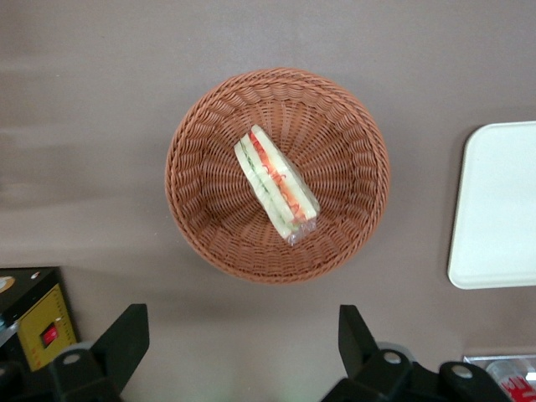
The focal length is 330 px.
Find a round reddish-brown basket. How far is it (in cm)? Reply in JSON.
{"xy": [197, 209], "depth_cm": 46.5}
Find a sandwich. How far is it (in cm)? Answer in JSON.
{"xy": [275, 185], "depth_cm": 38.3}
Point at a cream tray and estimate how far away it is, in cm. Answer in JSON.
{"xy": [497, 209], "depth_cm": 49.2}
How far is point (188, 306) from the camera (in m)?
0.557
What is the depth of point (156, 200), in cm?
49.0
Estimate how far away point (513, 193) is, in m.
0.483
